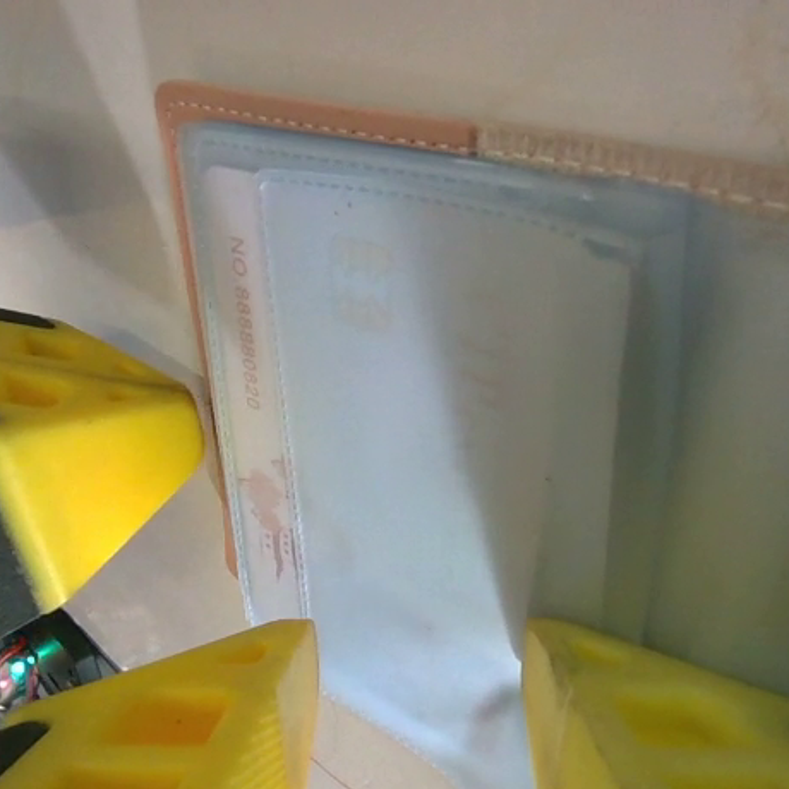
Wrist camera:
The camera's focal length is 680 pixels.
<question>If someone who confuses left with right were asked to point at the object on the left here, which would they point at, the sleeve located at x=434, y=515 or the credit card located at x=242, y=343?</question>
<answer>the sleeve</answer>
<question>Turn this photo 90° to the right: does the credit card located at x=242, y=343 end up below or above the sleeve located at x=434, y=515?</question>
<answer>above</answer>
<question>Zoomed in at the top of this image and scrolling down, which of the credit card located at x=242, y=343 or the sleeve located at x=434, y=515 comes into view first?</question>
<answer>the credit card</answer>
